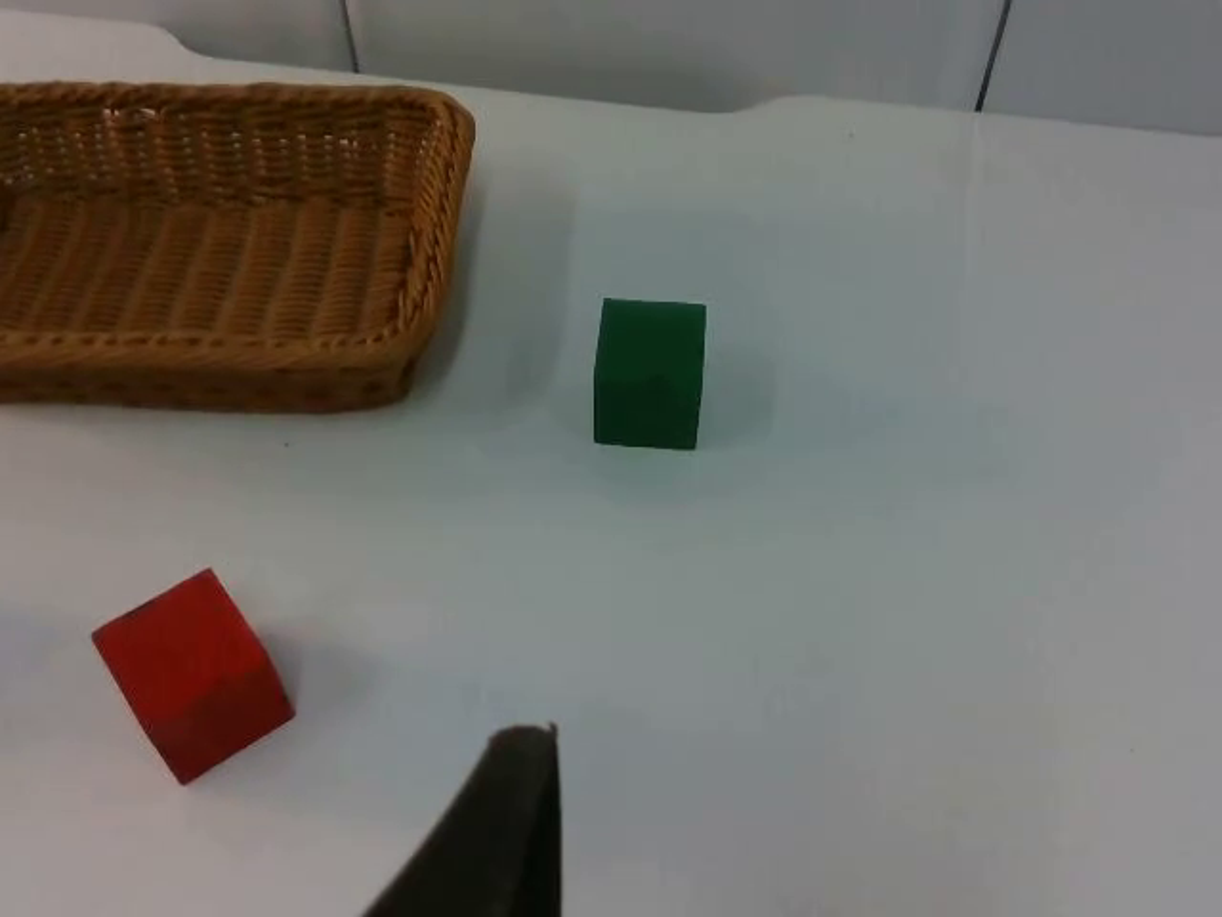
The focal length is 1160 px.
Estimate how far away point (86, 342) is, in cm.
50.8
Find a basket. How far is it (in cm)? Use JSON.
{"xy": [218, 247], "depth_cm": 62.0}
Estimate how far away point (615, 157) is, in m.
0.684
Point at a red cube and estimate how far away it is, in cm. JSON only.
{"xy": [193, 669], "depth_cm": 41.9}
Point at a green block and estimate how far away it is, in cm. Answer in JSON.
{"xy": [652, 342], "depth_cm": 52.1}
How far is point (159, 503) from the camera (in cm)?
52.9
